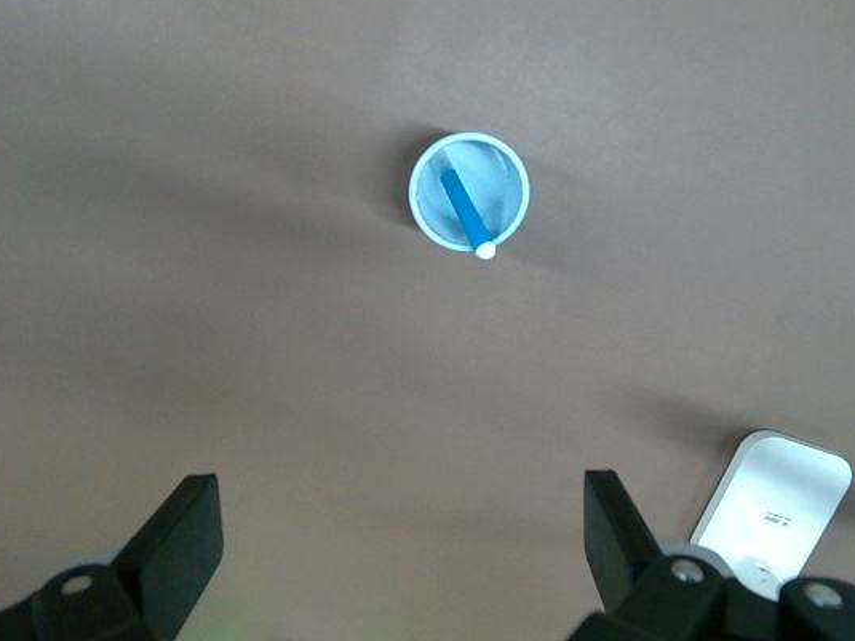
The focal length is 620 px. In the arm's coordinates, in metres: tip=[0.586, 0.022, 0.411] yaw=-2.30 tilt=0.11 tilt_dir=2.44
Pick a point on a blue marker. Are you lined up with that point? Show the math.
Blue marker: at (480, 240)
Spot straight below the gripper: (425, 225)
Error right in the picture ≈ 0.042 m
Error up in the picture ≈ 0.007 m, ignoring height (the point only appears below the landing spot because of the viewpoint)
Picture right, in the arm's axes = (cos(yaw), sin(yaw)) = (cos(-2.30), sin(-2.30)) = (-0.666, -0.746)
Picture up, in the arm's axes = (-sin(yaw), cos(yaw)) = (0.746, -0.666)
Move = error right · picture right + error up · picture up = 0.042 · (-0.666, -0.746) + 0.007 · (0.746, -0.666) = (-0.023, -0.036) m
Target = tip + move = (0.586, 0.022) + (-0.023, -0.036) = (0.563, -0.014) m
Distance to move = √((-0.023)² + (-0.036)²) = 0.043 m
Lined up (within 0.02 m)? 0.043 ≥ 0.02, so no
